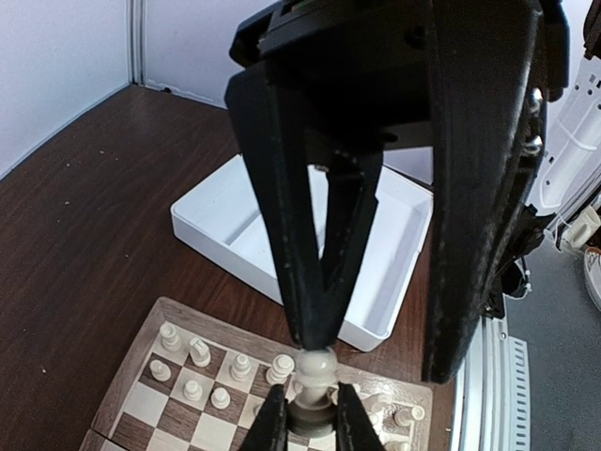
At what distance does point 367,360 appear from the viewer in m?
0.313

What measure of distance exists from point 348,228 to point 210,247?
25.1 cm

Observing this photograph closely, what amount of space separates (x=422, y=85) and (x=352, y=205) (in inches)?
1.84

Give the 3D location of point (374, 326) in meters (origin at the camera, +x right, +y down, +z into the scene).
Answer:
(0.071, 0.101, 0.332)

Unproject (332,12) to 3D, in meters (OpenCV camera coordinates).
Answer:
(0.006, -0.054, 0.064)

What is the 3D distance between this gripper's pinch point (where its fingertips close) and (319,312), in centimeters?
3.1

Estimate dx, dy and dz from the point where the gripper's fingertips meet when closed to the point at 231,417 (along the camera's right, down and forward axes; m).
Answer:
(-0.065, 0.097, 0.131)

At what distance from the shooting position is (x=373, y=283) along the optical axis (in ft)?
1.233

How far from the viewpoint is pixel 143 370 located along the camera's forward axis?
228 mm

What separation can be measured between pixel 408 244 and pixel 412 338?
13.5 cm

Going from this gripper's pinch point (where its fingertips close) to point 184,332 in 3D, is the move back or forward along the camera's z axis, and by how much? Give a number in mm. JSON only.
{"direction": "forward", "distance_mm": 169}

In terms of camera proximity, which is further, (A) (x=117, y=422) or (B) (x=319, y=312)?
(A) (x=117, y=422)

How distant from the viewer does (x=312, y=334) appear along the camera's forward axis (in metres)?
0.086

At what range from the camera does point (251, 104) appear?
0.262 ft

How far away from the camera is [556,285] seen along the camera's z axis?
464mm

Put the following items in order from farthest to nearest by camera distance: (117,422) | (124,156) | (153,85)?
(153,85)
(124,156)
(117,422)

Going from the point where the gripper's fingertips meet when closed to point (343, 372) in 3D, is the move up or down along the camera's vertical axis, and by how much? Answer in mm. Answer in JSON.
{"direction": "down", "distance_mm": 75}

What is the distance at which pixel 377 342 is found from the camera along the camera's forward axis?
0.965 ft

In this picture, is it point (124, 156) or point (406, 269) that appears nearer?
point (406, 269)

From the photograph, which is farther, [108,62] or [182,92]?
[182,92]

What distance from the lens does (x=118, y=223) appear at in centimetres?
34.3

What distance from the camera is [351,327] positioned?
11.64 inches

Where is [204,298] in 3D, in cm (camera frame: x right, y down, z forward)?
(-11.0, 6.7, 31.4)

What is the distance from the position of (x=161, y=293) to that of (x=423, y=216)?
0.377 m

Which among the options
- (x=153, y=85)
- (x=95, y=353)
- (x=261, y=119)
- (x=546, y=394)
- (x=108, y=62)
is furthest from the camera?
(x=153, y=85)

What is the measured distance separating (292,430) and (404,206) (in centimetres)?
44.6

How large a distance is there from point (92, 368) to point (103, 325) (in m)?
0.047
